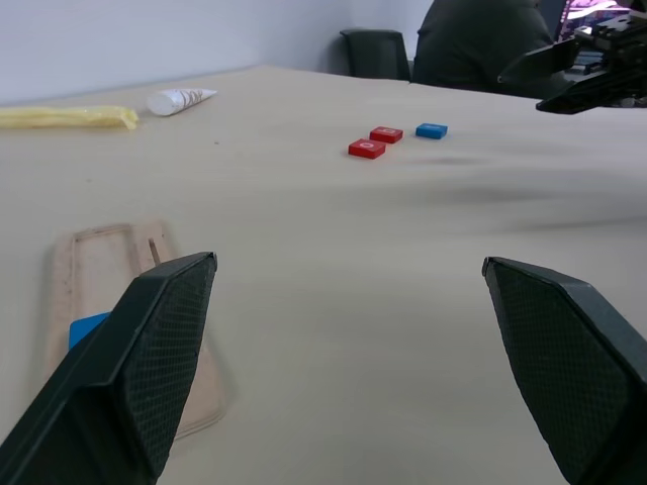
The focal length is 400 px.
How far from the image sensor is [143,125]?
0.481 meters

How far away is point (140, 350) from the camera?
0.203 ft

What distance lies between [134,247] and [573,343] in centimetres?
22.9

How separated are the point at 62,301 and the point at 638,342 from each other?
222 mm

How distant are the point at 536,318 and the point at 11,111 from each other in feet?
1.958

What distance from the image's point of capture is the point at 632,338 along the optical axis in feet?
0.205

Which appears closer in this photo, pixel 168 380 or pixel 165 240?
pixel 168 380

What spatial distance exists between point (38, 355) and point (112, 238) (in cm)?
9.1

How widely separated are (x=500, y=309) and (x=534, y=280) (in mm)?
16

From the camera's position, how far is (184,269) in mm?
82

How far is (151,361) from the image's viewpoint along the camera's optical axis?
0.065 meters

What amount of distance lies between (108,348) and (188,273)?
0.083ft

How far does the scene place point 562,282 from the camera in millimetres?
75

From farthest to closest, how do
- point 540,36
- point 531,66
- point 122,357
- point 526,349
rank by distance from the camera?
point 540,36, point 531,66, point 526,349, point 122,357

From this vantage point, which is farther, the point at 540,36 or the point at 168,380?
the point at 540,36

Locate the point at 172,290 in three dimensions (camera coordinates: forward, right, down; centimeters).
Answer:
(7.4, -2.8, 0.8)

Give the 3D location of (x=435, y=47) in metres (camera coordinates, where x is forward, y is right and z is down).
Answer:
(0.993, 0.285, -0.503)

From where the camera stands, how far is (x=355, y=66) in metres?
1.103

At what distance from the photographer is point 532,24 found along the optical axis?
0.866m

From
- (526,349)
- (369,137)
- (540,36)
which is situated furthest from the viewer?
(540,36)

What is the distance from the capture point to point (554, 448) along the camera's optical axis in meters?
0.071

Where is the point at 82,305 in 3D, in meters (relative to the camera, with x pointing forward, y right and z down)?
(0.190, -0.117, 0.029)

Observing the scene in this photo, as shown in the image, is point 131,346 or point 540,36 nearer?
point 131,346
